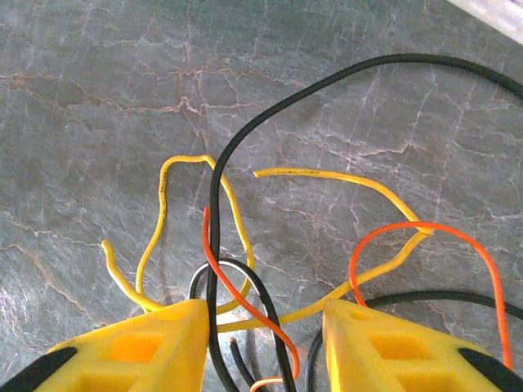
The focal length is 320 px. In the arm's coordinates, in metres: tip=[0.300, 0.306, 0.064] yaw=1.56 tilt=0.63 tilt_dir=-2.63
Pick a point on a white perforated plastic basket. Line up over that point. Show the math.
White perforated plastic basket: at (502, 14)
Going straight down, the gripper lands at: (302, 283)
Error right in the picture ≈ 0.069 m
Error up in the picture ≈ 0.090 m
Picture right, in the arm's axes = (cos(yaw), sin(yaw)) = (cos(1.56), sin(1.56)) = (0.011, 1.000)
Picture up, in the arm's axes = (-sin(yaw), cos(yaw)) = (-1.000, 0.011)
Move = error right × picture right + error up × picture up = 0.069 × (0.011, 1.000) + 0.090 × (-1.000, 0.011) = (-0.089, 0.070) m
New position = tip + move = (0.300, 0.306) + (-0.089, 0.070) = (0.211, 0.376) m
Distance to move = √((-0.089)² + 0.070²) = 0.113 m
Lined up already (within 0.02 m)? 0.113 ≥ 0.02, so no
